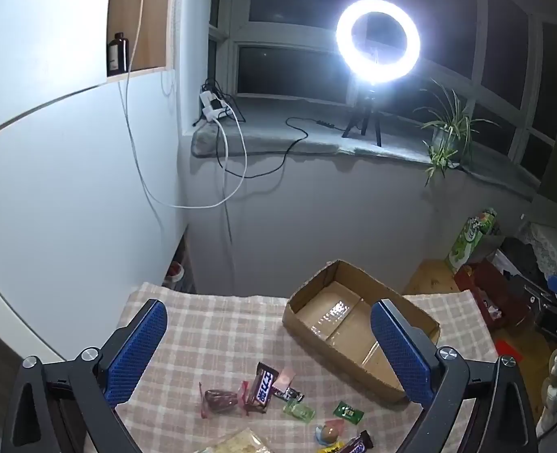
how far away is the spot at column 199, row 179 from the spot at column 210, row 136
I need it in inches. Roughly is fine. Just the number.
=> 6
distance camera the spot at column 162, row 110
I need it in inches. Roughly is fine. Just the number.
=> 20
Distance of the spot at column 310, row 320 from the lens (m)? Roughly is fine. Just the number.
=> 0.43
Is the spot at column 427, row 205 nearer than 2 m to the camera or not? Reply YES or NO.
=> YES
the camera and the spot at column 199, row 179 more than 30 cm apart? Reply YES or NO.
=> YES
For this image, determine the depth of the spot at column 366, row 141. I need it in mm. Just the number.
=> 731
